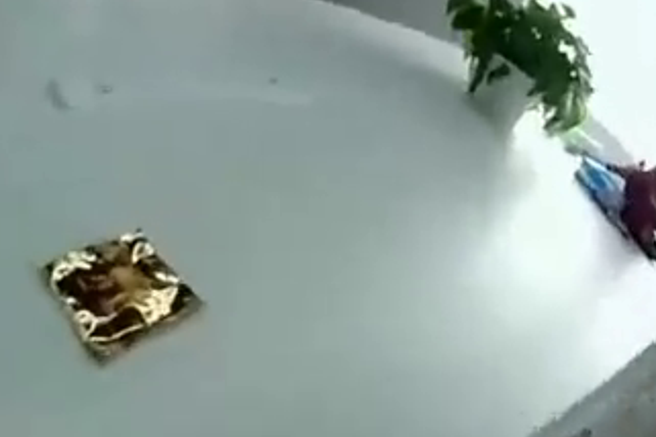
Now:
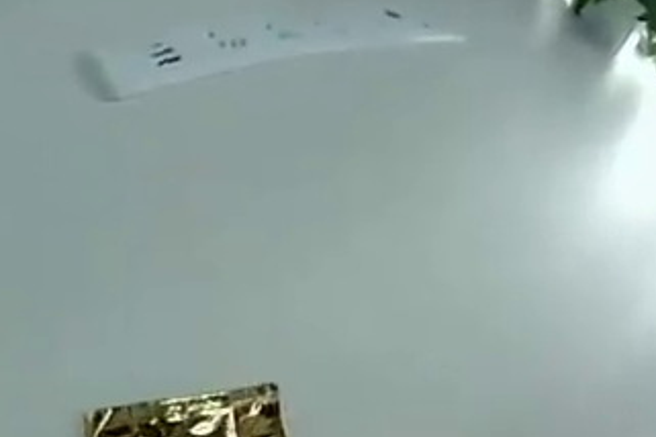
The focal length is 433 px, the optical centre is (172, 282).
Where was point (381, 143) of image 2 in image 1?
[236, 150]
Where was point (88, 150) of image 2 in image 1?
[50, 133]
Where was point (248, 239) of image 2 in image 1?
[136, 183]
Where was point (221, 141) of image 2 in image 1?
[131, 138]
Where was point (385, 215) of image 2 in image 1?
[228, 183]
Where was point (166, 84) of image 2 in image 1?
[111, 103]
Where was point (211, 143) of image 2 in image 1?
[125, 138]
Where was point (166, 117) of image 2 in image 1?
[100, 122]
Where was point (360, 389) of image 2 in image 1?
[194, 257]
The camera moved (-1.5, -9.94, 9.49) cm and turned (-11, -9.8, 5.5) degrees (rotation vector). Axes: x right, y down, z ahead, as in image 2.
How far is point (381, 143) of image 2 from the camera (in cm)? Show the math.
Match in image 1: (236, 150)
Lens distortion: too large to triangulate
Estimated depth ≈ 19.1 cm
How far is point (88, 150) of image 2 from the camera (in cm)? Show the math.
Match in image 1: (50, 133)
Lens distortion: too large to triangulate
Estimated depth ≈ 19.1 cm
